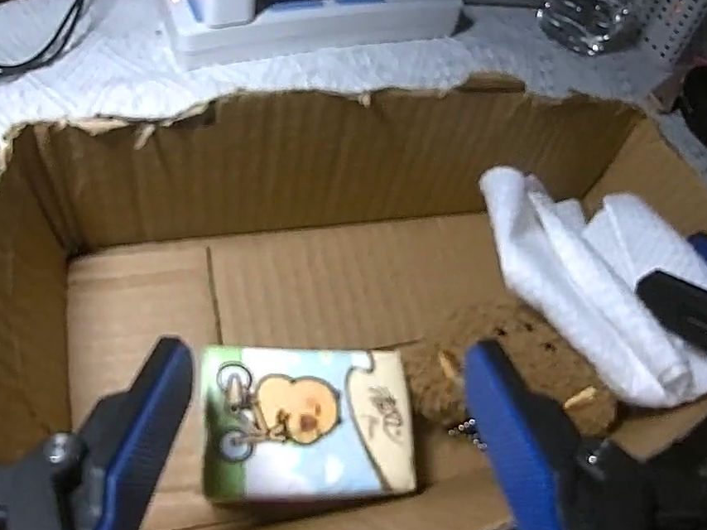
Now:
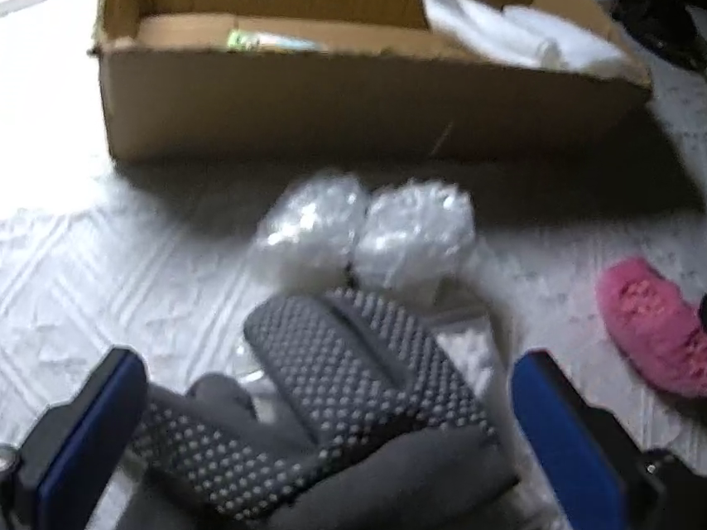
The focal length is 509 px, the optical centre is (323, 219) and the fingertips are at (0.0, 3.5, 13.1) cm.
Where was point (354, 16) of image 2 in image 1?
[386, 213]
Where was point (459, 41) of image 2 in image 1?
[548, 324]
